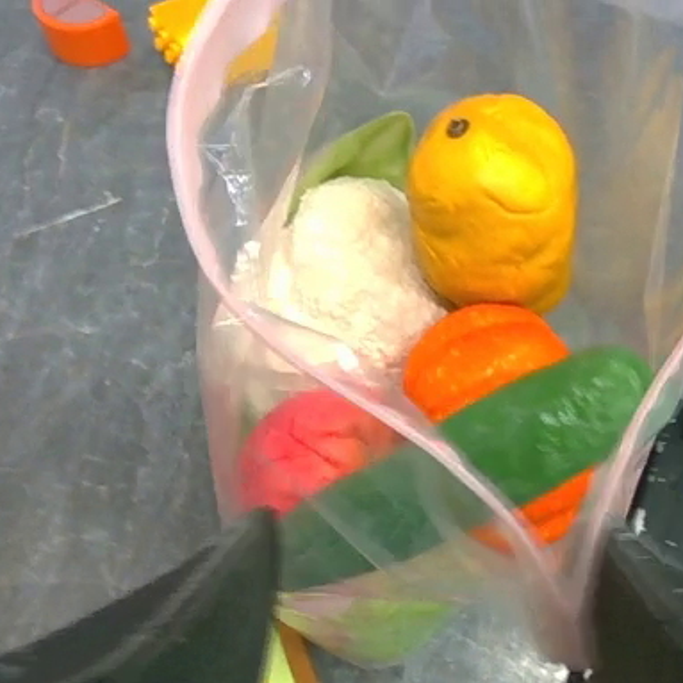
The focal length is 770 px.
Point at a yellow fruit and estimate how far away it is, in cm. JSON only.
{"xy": [491, 177], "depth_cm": 21.9}
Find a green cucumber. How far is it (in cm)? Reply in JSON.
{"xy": [530, 436], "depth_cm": 17.6}
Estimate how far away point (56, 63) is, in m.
0.554
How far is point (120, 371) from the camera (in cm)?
44.9
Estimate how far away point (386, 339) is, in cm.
24.3
